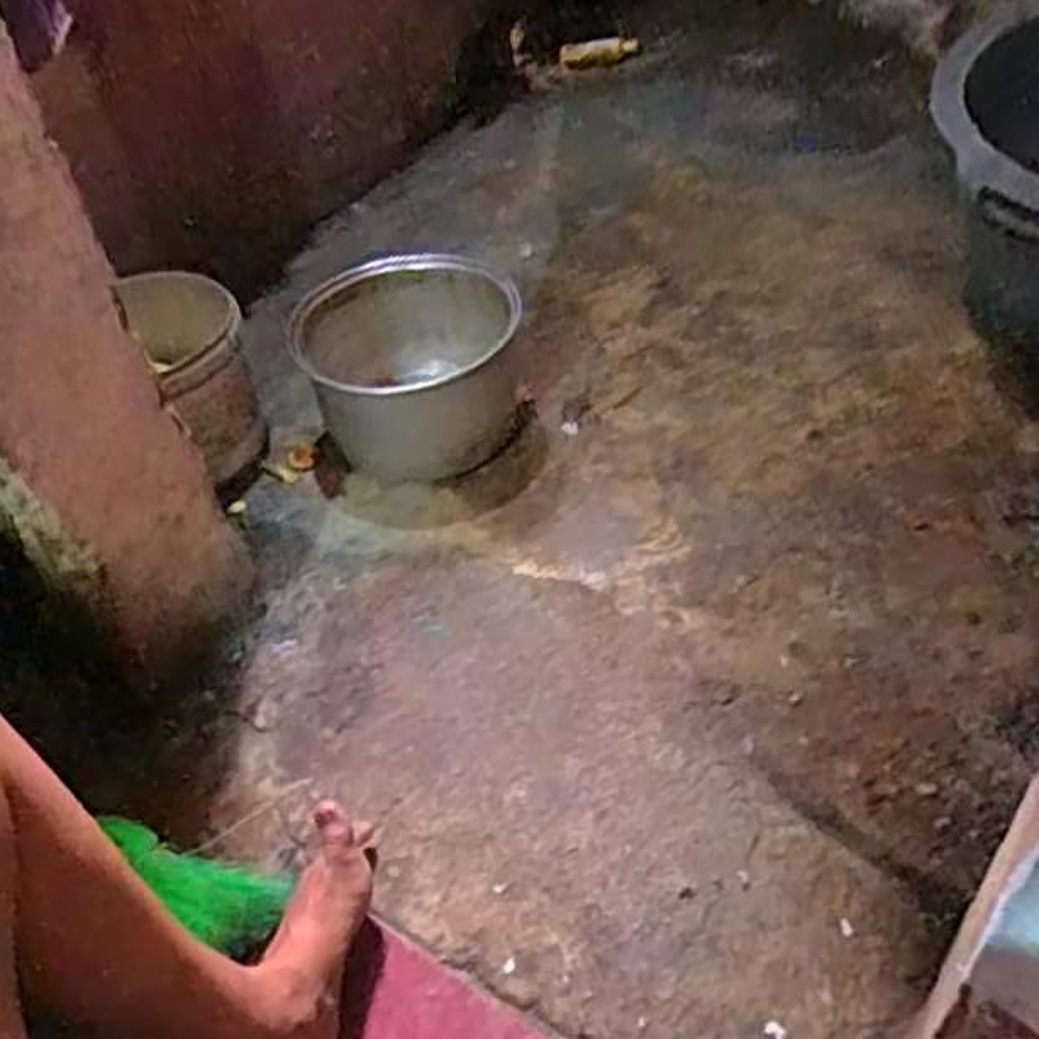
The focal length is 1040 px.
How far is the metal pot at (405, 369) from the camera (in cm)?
113.3
